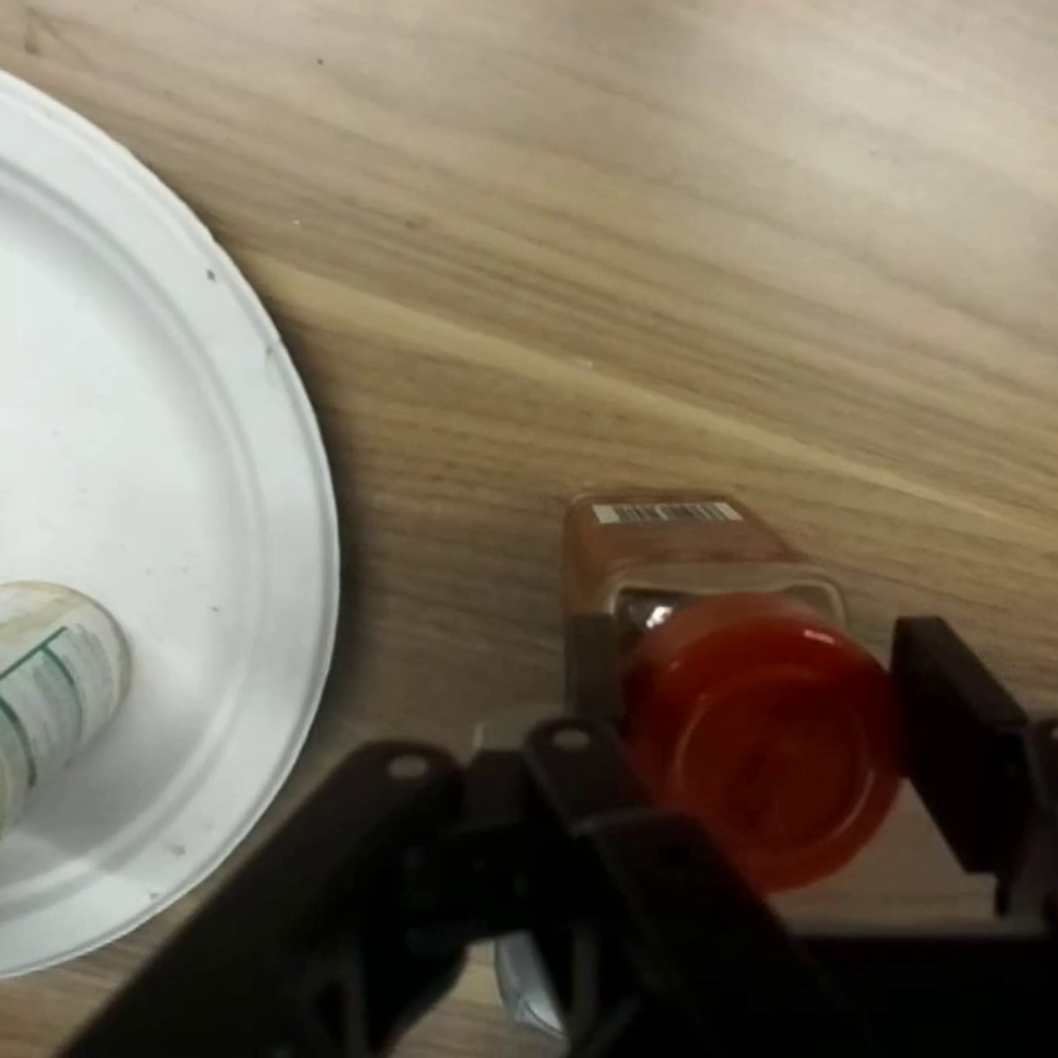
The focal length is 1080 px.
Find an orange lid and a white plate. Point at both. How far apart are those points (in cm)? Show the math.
Orange lid: at (757, 692), depth ~ 15.5 cm
White plate: at (59, 428), depth ~ 24.8 cm
Offset in the image plane ~ 15.1 cm
Depth offset = 24.8 - 15.5 = 9.3 cm
Straight-line distance = sqrt(offset in the image plane**2 + depth offset**2) = sqrt(15.1**2 + 9.3**2) = 17.7 cm
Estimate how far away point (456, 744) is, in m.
0.271
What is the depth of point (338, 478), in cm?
25.4
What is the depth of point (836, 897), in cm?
28.5
